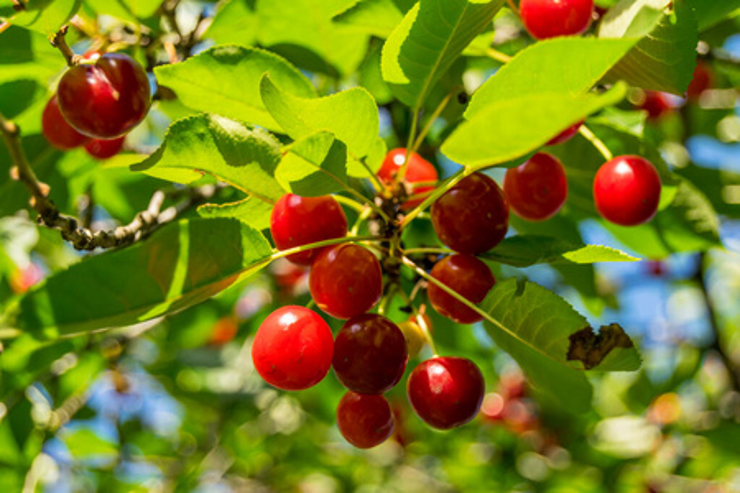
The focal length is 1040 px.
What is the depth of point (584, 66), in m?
0.17
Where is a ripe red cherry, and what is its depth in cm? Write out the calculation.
Pixel: (106, 96)
Opposite edges: (60, 107), (148, 82)
Span in pixels = √((148 − 60)² + (107 − 82)²) = 91 px
Actual span ≈ 1.9 cm
Depth = focal length × actual span / span in pixels = 1040 × 1.9 / 91 = 21.7 cm
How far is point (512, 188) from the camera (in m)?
0.25
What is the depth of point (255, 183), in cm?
20.9
